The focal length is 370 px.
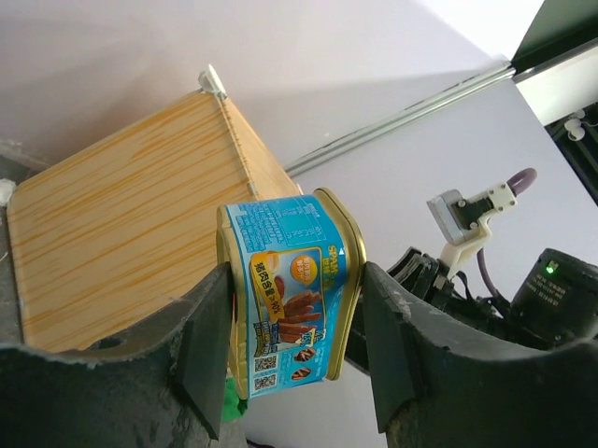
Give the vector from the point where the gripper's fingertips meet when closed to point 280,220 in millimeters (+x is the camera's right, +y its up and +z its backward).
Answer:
(-7, 20, 0)

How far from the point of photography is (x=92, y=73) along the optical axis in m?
0.440

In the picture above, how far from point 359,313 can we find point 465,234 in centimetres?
10.4

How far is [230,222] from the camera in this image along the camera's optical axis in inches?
5.74

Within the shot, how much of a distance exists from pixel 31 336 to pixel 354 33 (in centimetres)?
59.5

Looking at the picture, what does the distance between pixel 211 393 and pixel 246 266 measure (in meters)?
0.044

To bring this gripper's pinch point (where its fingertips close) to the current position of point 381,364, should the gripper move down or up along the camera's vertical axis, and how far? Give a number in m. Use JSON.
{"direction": "down", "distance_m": 0.025}

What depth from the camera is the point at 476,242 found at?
10.94 inches

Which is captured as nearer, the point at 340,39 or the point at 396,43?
the point at 340,39

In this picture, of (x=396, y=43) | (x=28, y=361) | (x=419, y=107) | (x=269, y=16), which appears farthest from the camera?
(x=419, y=107)

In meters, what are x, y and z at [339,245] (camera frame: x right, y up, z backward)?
(0.014, -0.009, -0.142)

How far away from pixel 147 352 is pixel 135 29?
460mm

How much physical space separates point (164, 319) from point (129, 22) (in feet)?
1.426

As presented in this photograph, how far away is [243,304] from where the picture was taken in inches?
5.38

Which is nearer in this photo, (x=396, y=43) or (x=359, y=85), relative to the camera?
(x=396, y=43)

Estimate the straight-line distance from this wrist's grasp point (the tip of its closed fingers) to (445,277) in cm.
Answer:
17.0

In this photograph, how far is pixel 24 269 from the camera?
414 mm

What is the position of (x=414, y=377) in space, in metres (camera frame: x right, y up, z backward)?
(0.024, -0.034, -0.080)

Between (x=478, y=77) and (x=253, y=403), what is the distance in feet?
3.176

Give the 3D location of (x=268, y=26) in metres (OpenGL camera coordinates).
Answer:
(-0.049, 0.266, -0.489)

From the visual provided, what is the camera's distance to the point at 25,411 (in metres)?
0.039

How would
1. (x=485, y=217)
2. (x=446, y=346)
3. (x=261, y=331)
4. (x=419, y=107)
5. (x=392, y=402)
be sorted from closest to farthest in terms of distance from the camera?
1. (x=446, y=346)
2. (x=392, y=402)
3. (x=261, y=331)
4. (x=485, y=217)
5. (x=419, y=107)

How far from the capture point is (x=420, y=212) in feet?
2.900

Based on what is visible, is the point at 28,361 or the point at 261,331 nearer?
the point at 28,361

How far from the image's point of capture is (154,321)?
0.291ft

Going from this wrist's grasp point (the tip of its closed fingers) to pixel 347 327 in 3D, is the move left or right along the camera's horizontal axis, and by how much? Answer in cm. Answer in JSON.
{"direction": "right", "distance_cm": 2.1}

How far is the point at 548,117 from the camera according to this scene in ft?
6.275
